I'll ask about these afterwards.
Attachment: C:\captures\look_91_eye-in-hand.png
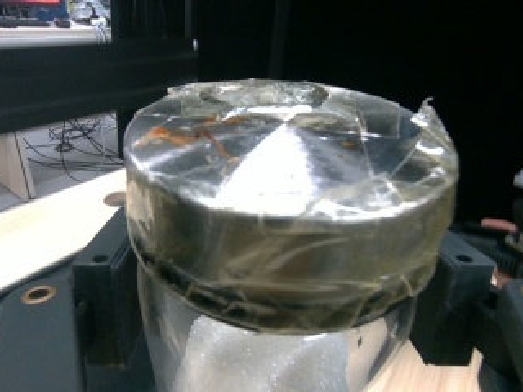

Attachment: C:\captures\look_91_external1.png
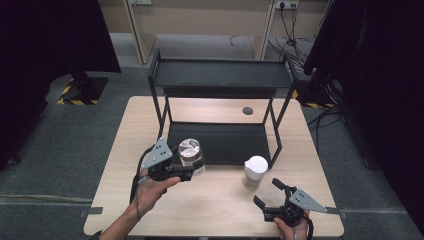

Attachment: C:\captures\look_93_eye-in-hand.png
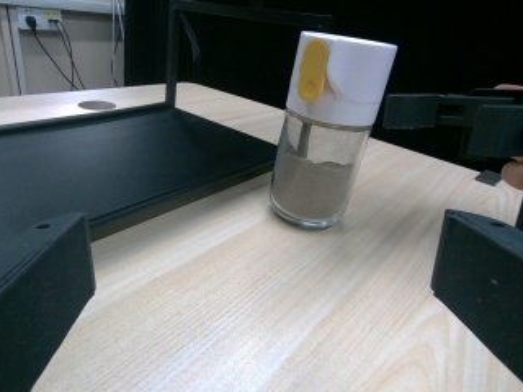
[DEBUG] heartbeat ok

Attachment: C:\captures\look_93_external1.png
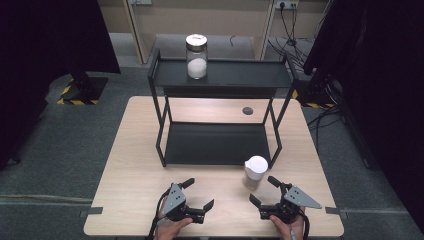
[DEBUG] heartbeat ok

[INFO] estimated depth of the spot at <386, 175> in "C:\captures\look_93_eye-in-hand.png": 39 cm.
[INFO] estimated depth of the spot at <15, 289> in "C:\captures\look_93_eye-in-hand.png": 6 cm.
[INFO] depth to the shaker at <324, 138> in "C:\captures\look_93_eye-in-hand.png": 22 cm.
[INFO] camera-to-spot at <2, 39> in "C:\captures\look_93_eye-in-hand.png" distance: 128 cm.
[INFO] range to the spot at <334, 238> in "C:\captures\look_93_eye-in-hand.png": 26 cm.
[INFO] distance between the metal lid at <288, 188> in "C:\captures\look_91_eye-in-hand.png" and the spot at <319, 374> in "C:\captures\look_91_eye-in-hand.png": 4 cm.
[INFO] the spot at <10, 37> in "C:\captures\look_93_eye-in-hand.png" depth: 130 cm.
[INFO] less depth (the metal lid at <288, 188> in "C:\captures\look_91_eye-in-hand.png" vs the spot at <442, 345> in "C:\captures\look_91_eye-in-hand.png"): The metal lid at <288, 188> in "C:\captures\look_91_eye-in-hand.png".
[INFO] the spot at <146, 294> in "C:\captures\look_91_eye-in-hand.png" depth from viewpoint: 7 cm.
